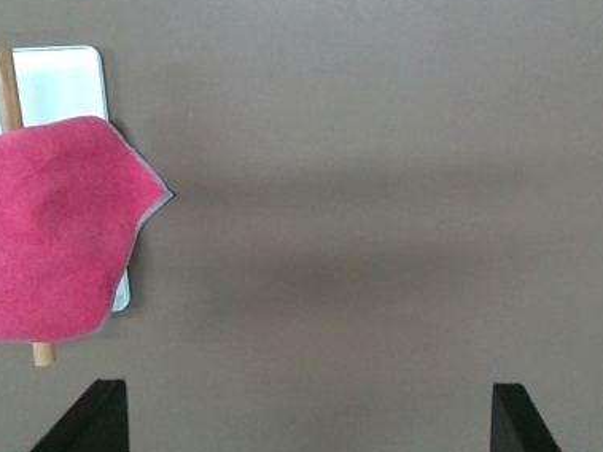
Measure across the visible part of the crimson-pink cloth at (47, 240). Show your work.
Actual span: about 16.1 cm
Edges: (29, 127), (64, 337)
Apparent span = sqrt((64 - 29)^2 + (337 - 127)^2) = 213 px
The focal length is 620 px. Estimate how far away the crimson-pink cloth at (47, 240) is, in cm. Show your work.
Depth = focal length * actual span / apparent span = 620 * 16.1 / 213 = 46.9 cm
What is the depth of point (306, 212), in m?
0.549
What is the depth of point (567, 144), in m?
0.537
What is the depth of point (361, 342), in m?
0.572
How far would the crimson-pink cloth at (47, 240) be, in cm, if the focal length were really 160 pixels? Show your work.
Depth = focal length * actual span / apparent span = 160 * 16.1 / 213 = 12.1 cm
